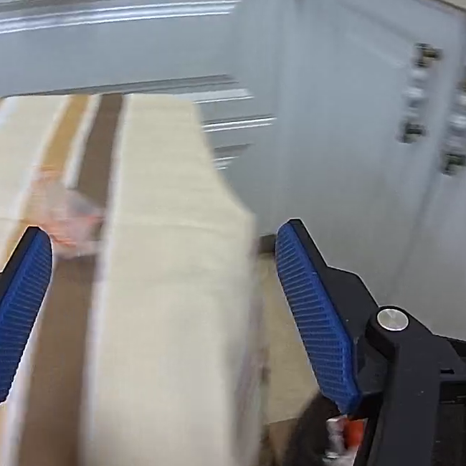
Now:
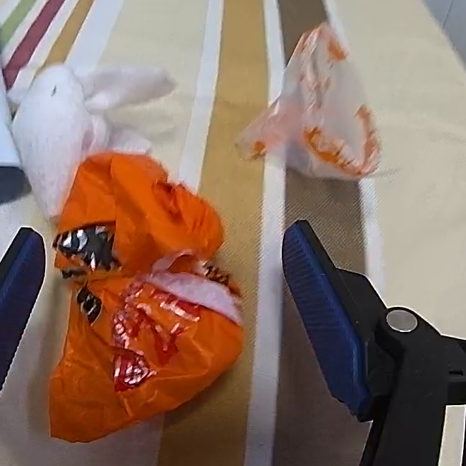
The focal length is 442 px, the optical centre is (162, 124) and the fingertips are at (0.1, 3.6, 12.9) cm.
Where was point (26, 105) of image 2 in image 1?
out of view
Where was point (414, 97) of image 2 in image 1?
[163, 204]
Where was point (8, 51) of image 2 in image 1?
out of view
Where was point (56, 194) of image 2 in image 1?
out of view
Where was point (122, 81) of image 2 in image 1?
out of view
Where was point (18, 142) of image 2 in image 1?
out of view
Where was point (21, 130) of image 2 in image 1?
out of view
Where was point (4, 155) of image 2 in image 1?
out of view
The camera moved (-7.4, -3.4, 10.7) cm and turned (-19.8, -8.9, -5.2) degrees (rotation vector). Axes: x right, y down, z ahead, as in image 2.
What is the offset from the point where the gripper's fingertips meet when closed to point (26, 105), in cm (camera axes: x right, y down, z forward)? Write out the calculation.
Same point in image 1: out of view, so can't triangulate
Depth by eye ≈ 15.2 cm
Right of the camera ≈ -4.9 cm
Down from the camera ≈ -0.7 cm
Offset = (right, down, depth) − fingertips = (-4.9, -0.7, 15.2) − (0.1, 3.6, 12.9) = (-5.0, -4.3, 2.3) cm
If I closed now, would that point be between the fingertips? no
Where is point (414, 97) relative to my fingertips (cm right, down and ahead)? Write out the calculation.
Same point in image 1: (163, 204)
Lens distortion: too large to triangulate
Depth by eye ≈ 18.5 cm
Right of the camera ≈ 12.0 cm
Down from the camera ≈ -1.3 cm
Offset = (right, down, depth) − fingertips = (12.0, -1.3, 18.5) − (0.1, 3.6, 12.9) = (11.9, -4.9, 5.6) cm
If I closed now, would that point be between the fingertips? no
